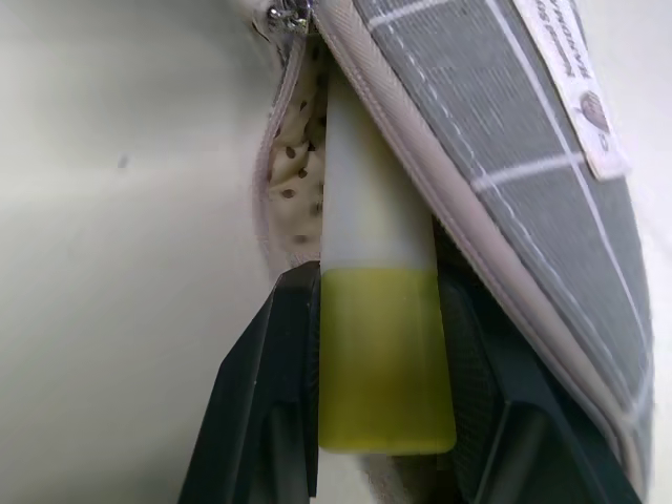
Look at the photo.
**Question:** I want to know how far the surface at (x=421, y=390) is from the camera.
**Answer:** 2.9 inches

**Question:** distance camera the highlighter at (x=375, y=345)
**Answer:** 3.0 inches

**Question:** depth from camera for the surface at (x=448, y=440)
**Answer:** 2.9 inches

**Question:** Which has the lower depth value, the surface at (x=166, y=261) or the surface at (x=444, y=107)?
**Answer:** the surface at (x=444, y=107)

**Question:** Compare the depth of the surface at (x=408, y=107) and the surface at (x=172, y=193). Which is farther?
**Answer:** the surface at (x=172, y=193)

